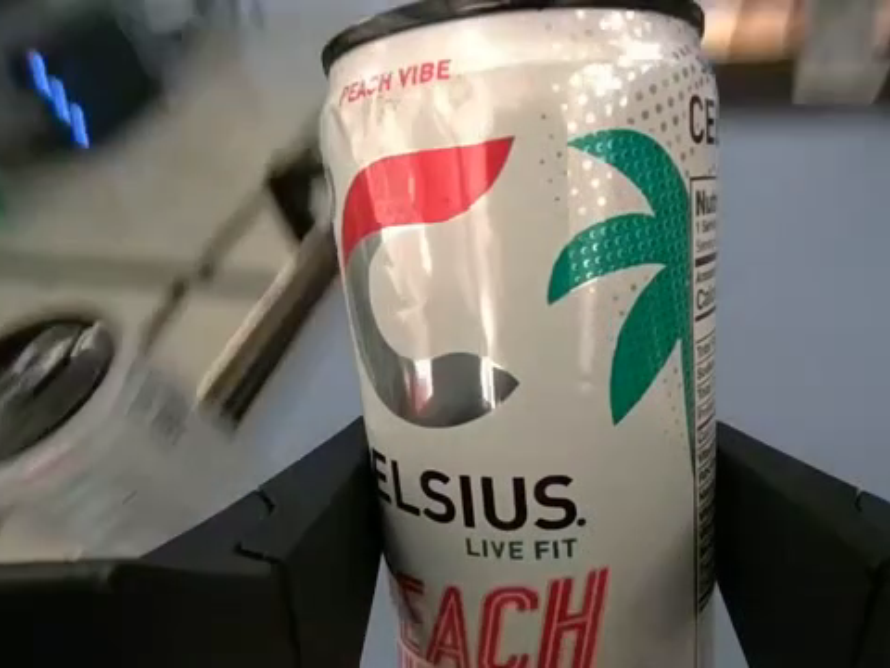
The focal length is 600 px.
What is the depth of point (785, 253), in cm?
36.5
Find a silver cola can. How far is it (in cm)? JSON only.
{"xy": [521, 112], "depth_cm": 6.6}
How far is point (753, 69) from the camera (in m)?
0.509
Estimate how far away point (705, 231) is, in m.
0.078
